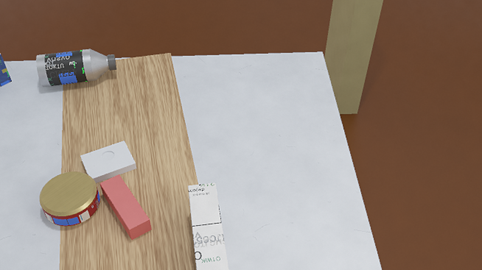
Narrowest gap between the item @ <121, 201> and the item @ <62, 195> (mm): 5
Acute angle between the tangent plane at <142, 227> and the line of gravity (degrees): 1
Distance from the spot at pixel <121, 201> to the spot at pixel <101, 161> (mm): 107
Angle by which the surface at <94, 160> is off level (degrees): 0
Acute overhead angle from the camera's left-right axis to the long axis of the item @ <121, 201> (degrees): 56
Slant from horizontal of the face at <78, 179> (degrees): 0
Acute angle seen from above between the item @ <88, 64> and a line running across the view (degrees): 12
